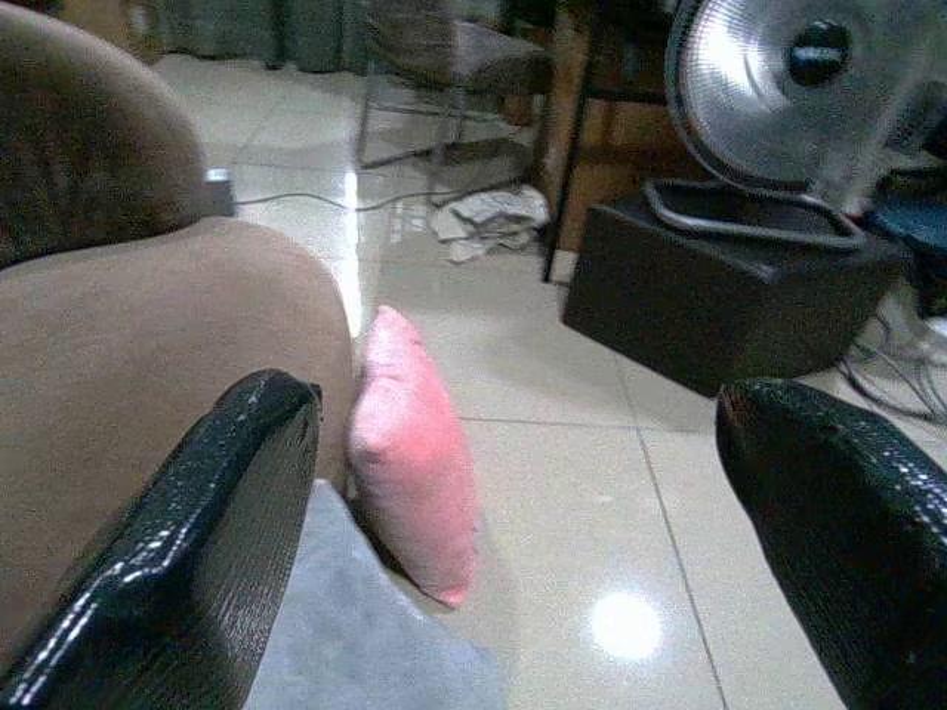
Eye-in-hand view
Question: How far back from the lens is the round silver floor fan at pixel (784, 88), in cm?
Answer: 99.6 centimetres.

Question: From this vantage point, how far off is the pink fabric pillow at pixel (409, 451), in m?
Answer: 0.658 metres.

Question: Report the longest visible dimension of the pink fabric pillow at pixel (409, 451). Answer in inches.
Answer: 15.8 inches.

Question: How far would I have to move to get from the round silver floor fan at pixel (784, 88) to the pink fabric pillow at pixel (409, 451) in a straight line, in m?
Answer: 0.873 metres.

